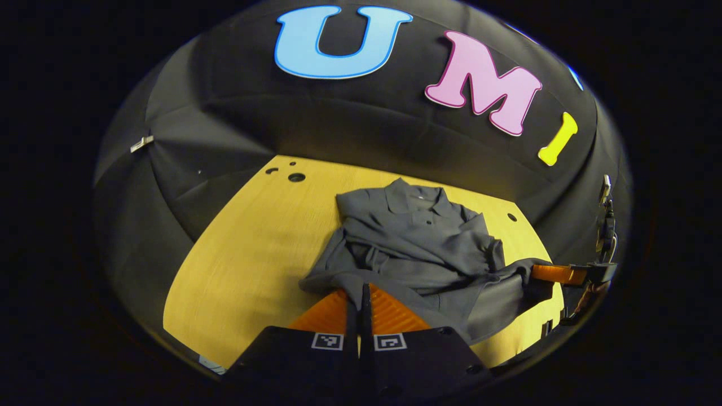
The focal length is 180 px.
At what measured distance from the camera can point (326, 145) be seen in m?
0.54

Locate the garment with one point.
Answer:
(417, 242)

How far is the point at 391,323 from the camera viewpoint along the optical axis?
80 mm

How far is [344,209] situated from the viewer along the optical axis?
1.388 feet

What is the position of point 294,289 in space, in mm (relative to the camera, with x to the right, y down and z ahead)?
(-114, 158, 262)

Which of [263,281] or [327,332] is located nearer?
[327,332]

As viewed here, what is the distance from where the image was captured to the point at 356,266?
1.035 ft

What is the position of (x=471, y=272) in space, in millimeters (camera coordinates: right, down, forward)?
(218, 148, 291)

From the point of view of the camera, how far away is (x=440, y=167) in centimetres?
56.4

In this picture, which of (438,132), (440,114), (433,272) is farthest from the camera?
(438,132)

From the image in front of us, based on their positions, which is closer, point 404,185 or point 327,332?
point 327,332

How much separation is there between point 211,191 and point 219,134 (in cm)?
25.1

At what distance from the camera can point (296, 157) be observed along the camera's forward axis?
1.985 ft

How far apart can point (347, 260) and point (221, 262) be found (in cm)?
25.5

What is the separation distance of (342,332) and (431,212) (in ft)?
1.62

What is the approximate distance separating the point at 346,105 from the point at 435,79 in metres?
0.24

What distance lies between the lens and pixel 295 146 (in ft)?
1.81

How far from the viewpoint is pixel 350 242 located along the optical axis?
1.092 ft
